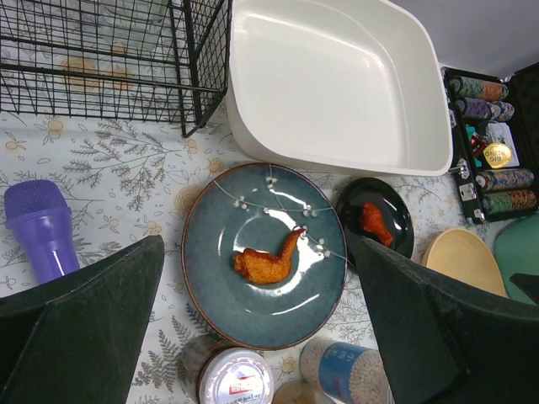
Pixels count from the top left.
Q: When the blue-grey plate at pixel <249, 208> is moved over to the white-lidded jar at pixel <238, 376>, does it end up farther from the camera or closer to it?
[a] farther
[b] closer
A: b
Q: gripper stays still: does the white-lidded jar at pixel <238, 376> need to go right to line up with it?
[a] Yes
[b] No
A: a
Q: On which side of the blue-grey plate at pixel <249, 208> do the gripper's jaws appear in the photo, left or right?
[a] right
[b] left
A: a
Q: Up or down: where is the blue-grey plate at pixel <249, 208> in the image relative to the white-lidded jar at pixel <238, 376>?
[a] up
[b] down
A: a
